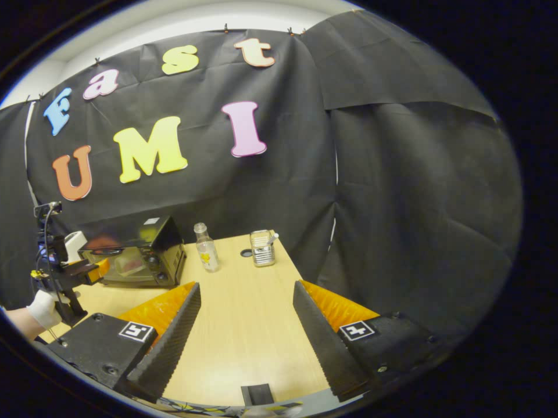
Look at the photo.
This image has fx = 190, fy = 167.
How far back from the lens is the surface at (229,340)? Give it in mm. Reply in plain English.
The distance between the lens and the surface at (229,340) is 312 mm.
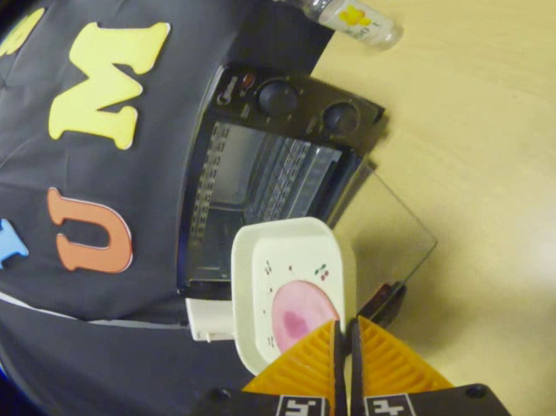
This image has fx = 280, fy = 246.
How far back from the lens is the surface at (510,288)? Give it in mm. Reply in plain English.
The distance between the lens and the surface at (510,288) is 135 mm.
